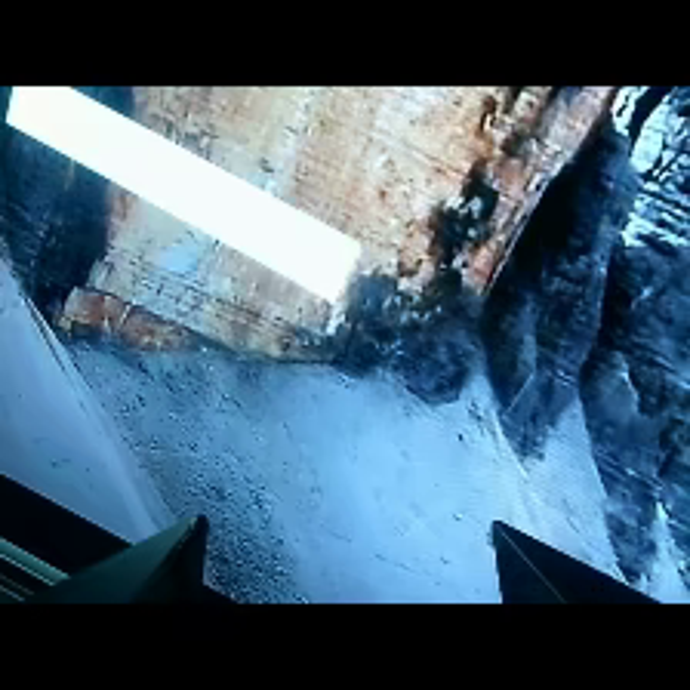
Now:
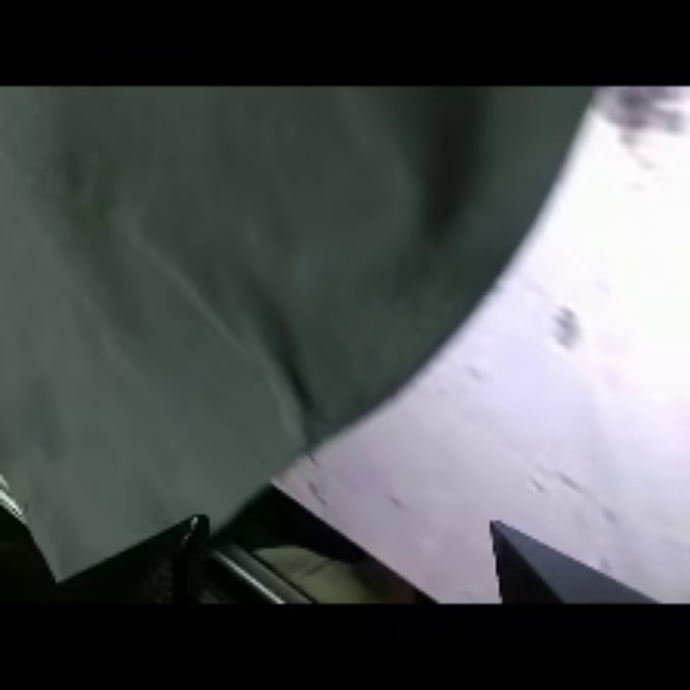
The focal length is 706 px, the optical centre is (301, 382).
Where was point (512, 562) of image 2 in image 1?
on the gripper
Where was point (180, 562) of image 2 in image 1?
on the gripper
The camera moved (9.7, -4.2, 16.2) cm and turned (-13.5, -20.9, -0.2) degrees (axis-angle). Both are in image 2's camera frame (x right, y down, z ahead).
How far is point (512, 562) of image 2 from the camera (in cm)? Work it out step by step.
Match in image 1: it moves with the camera, so can't triangulate
Estimated depth ≈ 17.2 cm
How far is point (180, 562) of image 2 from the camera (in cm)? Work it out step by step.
Match in image 1: it moves with the camera, so can't triangulate
Estimated depth ≈ 17.1 cm
